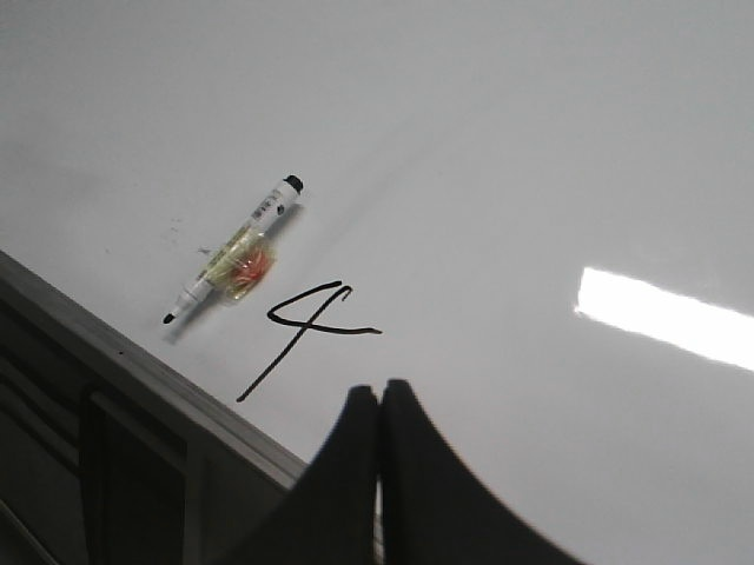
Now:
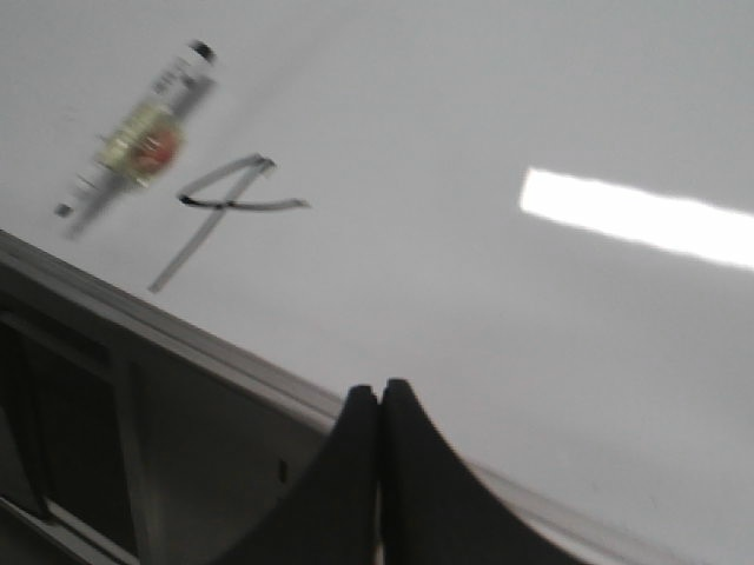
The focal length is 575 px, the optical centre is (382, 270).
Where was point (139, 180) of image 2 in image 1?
[233, 294]
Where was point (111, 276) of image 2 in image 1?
[202, 381]
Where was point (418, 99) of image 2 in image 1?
[485, 241]
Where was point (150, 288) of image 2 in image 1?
[238, 400]
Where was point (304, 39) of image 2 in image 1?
[385, 178]
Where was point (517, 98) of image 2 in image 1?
[576, 247]
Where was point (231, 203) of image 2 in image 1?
[312, 323]
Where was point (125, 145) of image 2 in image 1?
[225, 265]
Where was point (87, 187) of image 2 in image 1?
[189, 298]
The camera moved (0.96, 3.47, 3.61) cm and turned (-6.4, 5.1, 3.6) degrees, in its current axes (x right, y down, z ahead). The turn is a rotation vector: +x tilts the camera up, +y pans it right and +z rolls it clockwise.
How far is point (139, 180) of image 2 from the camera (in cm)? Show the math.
Match in image 1: (233, 294)
Lens distortion: small
Without the rotation = (233, 294) rotated by (6.4, -5.1, -3.6) degrees = (177, 241)
Disparity in y = 241 - 180 = 61 px
Pixels from centre = 241 - 270 = -29 px
Depth = (focal length * move down - pixels from centre * move ahead) / disparity = (575 * 3.47 - (-29) * 3.61) / 61 = (1995.25 - (-104.69)) / 61 = 2099.94 / 61 = 34.4 cm
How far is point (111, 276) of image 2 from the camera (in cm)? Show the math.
Match in image 1: (202, 381)
Lens distortion: small
Without the rotation = (202, 381) rotated by (6.4, -5.1, -3.6) degrees = (153, 331)
Disparity in y = 331 - 276 = 55 px
Pixels from centre = 331 - 270 = 61 px
Depth = (focal length * move down - pixels from centre * move ahead) / disparity = (575 * 3.47 - 61 * 3.61) / 55 = (1995.25 - 220.21) / 55 = 1775.04 / 55 = 32.3 cm
